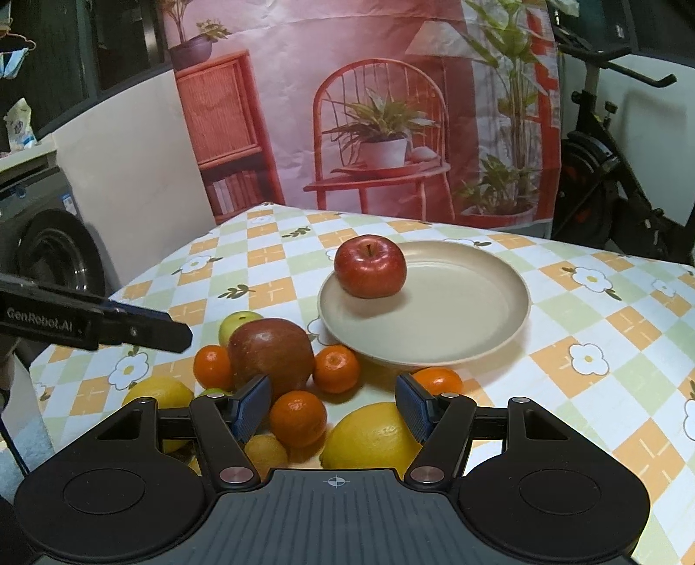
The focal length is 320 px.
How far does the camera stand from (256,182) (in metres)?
0.861

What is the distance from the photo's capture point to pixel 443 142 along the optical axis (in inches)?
34.55

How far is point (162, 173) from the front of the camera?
1.050 meters

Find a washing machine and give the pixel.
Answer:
[52, 252]

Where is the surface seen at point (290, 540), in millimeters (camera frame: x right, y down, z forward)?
(-6, 36, 39)

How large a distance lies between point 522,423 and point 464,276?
0.284 meters

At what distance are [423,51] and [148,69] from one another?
1007 mm

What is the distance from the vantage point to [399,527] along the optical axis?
4.2 centimetres

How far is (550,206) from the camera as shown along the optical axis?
1.041 m

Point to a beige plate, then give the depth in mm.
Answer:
[469, 304], 294 mm

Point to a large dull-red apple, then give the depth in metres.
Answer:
(272,348), 0.209 metres

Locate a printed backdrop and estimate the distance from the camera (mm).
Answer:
(382, 131), 837 mm

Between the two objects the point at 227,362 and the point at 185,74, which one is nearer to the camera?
the point at 227,362

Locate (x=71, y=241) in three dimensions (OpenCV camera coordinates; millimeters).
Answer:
(-1005, -241, 931)

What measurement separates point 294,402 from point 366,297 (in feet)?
0.492

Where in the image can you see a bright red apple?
(370,266)

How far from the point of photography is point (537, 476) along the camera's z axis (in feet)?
0.155

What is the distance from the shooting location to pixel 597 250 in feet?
1.130

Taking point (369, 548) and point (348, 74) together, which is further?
point (348, 74)

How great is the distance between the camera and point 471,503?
0.146 feet

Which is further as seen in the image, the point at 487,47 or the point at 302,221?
the point at 487,47

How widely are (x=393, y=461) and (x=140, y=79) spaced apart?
4.536ft
